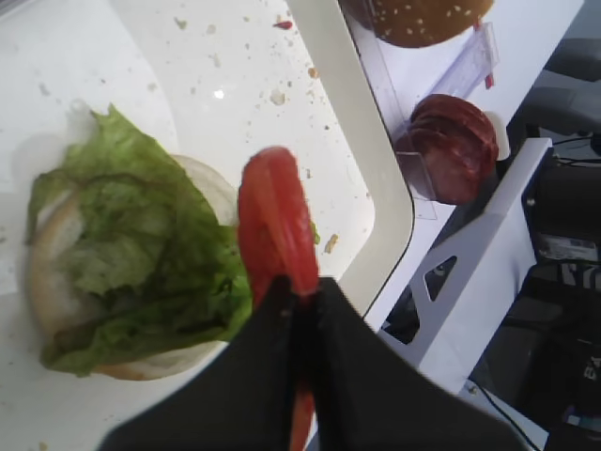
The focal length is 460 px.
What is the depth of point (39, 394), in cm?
16.9
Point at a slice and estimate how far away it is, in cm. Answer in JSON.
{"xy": [274, 226], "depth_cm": 11.2}
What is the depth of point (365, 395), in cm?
6.6
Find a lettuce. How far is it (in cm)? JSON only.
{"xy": [132, 255], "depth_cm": 15.5}
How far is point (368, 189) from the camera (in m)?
0.30
